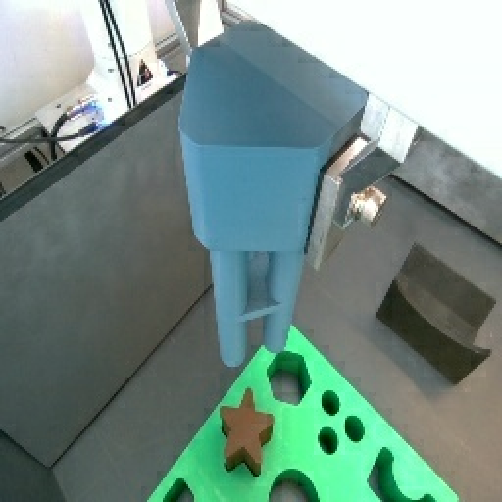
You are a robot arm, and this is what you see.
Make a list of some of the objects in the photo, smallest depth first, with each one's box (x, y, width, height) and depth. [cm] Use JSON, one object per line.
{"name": "brown star block", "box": [220, 388, 55, 89], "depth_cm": 29.5}
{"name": "green board with holes", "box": [149, 327, 310, 175], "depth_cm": 34.8}
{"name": "black curved block", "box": [376, 245, 120, 137], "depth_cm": 45.6}

